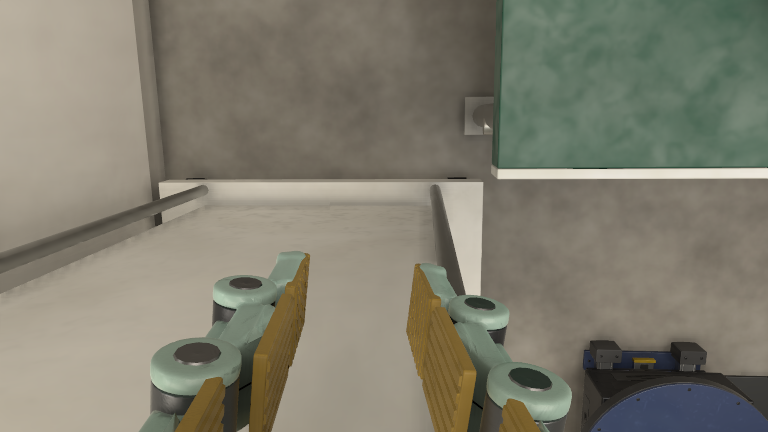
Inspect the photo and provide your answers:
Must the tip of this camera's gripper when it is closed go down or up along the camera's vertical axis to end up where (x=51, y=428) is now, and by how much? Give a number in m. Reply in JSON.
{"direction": "down", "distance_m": 0.123}

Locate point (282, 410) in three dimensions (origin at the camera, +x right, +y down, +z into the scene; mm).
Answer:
(-81, 156, 412)

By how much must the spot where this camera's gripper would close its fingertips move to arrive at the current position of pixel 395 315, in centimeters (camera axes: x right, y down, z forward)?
(2.3, 7.7, 40.1)

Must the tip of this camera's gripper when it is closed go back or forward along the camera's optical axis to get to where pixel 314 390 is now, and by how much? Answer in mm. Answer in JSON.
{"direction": "forward", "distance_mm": 240}

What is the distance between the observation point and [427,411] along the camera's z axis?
0.409 m

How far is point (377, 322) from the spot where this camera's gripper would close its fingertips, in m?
0.390

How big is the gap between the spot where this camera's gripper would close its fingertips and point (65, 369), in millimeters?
418

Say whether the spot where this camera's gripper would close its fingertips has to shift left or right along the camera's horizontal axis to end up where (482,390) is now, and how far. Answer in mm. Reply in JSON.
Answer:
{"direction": "right", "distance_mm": 38}

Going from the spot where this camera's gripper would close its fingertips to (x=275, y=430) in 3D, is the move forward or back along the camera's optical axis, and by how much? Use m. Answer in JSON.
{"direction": "forward", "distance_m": 0.185}

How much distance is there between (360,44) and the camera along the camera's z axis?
1373 mm

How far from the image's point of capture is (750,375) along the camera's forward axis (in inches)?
58.13

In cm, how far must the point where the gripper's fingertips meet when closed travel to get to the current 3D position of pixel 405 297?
46.5

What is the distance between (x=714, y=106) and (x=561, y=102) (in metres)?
0.158

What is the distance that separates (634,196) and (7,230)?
1.430 metres

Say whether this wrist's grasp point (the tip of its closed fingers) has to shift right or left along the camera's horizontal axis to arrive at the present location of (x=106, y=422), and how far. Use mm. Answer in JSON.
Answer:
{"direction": "left", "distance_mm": 206}

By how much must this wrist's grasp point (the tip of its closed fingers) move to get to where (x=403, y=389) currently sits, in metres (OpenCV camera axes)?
(0.026, 0.110, 0.240)

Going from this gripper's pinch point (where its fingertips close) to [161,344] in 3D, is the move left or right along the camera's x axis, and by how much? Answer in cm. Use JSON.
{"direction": "left", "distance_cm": 22.1}

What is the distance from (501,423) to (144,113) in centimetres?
144.7

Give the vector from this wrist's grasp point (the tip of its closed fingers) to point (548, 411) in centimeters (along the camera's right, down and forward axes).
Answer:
(4.9, 0.7, -7.9)

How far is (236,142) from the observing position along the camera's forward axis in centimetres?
144.9
